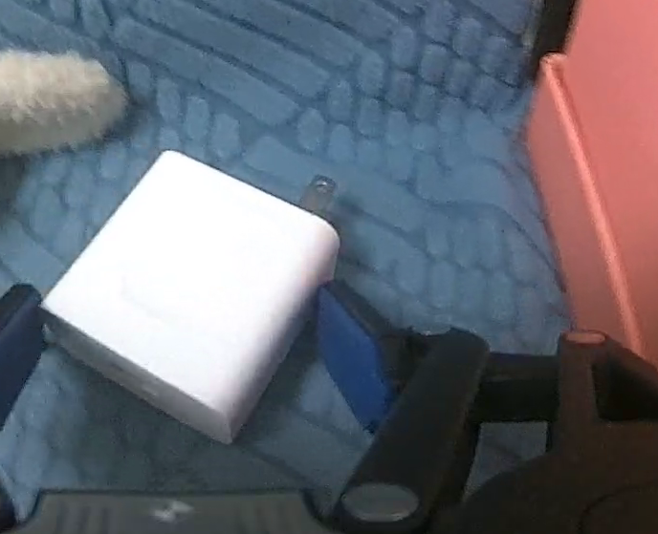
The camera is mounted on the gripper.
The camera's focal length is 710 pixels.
Depth-wise, which is further back, the spot at column 496, row 528 or the spot at column 296, row 408? the spot at column 296, row 408
Camera-to-spot at column 200, row 289 range (centimeters)? Roughly is fine. Write numbers in words. thirteen centimetres
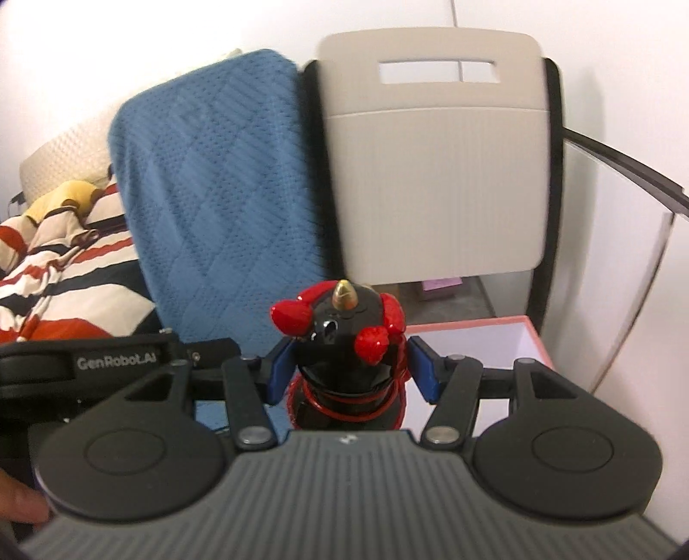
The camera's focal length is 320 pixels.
Depth-wise, which is further back, the spot at column 469, row 350 or the spot at column 84, row 225? the spot at column 84, row 225
Camera-to-spot at column 228, row 31 range (centimeters)? Roughly is fine. Write numbers in words. eighty-seven centimetres
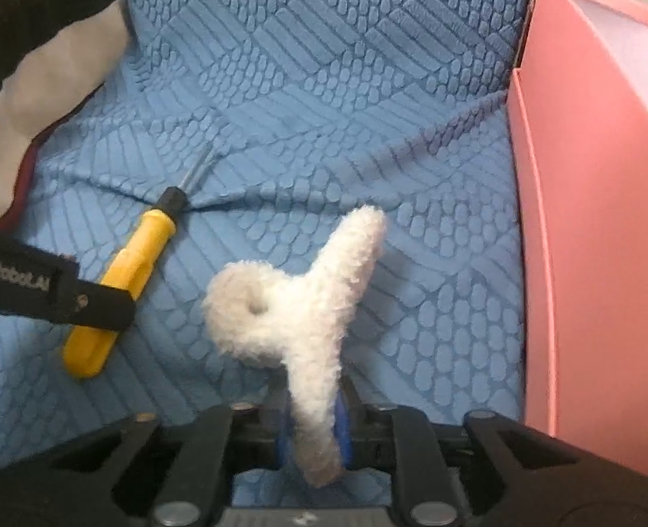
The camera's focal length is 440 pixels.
Depth-wise, which is further back, the spot at column 246, row 86 or the spot at column 480, row 442? the spot at column 246, row 86
Camera-to-spot at column 208, row 485 range (centimeters)? Roughly is fine. Write numbers in words. six centimetres
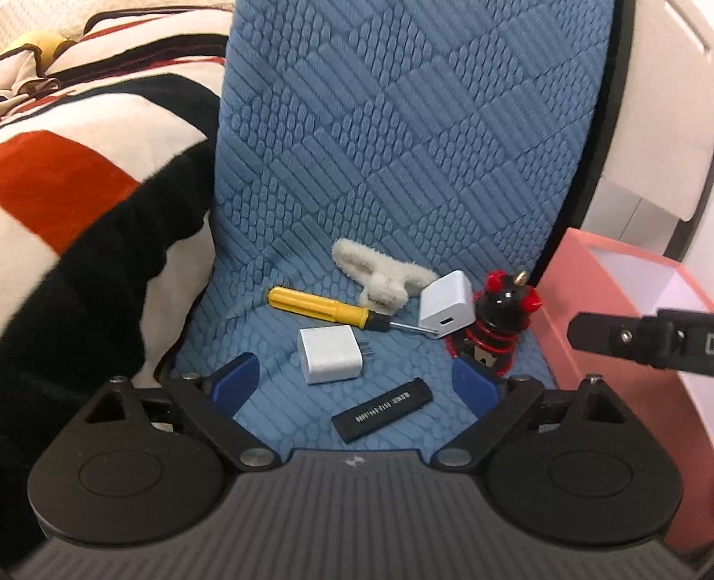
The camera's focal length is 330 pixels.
Depth-wise, which is further back, the spot at column 414, row 180 or the spot at column 416, row 408? the spot at column 414, row 180
Camera-to-spot at column 350, row 413 range (centimeters)? Roughly is fine. Write numbers in words. twenty-five centimetres
